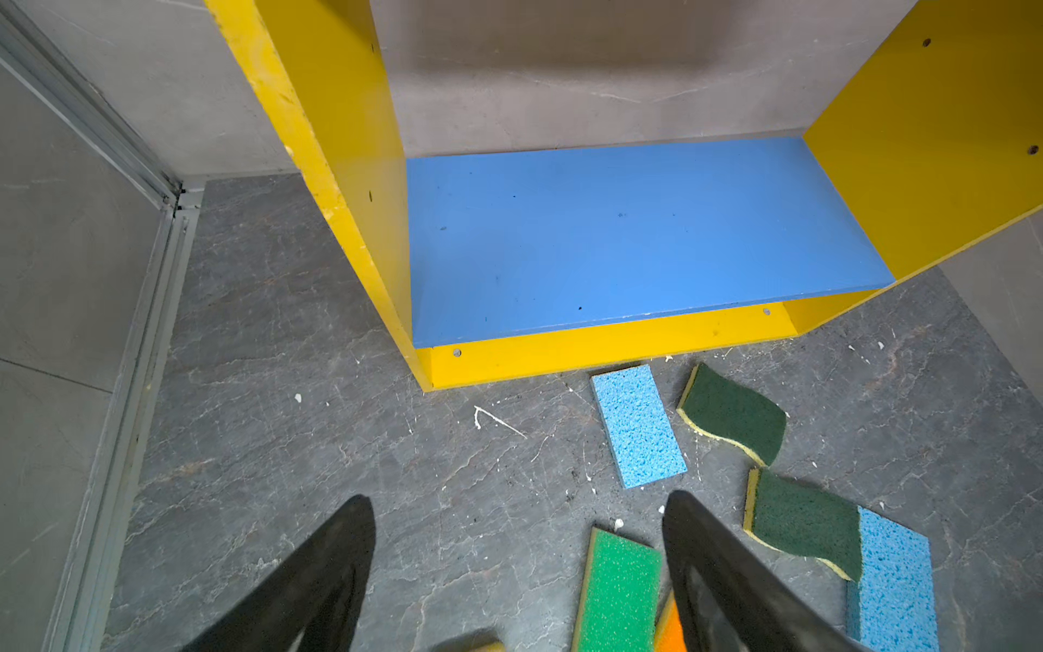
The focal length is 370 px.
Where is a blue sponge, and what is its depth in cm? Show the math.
Pixel: (646, 449)
Endpoints: (608, 433), (666, 415)
Size in pixels = √((666 − 608)² + (433 − 415)²) = 61 px
Real size ≈ 7.4 cm
Distance = focal length × real size ÷ size in pixels = 370 × 7.4 ÷ 61 = 44.9 cm
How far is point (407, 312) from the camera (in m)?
0.300
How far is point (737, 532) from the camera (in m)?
0.398
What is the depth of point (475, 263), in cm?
34.4
